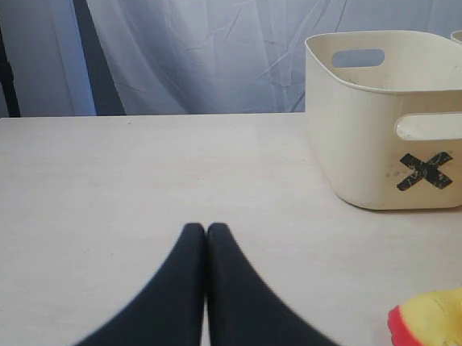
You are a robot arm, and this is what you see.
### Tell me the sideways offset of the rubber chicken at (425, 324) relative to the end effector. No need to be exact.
right 15 cm

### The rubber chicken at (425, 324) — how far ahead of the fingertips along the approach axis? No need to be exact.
12 cm

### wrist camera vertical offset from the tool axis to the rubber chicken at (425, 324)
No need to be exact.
down 14 cm

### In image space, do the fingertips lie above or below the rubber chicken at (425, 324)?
above

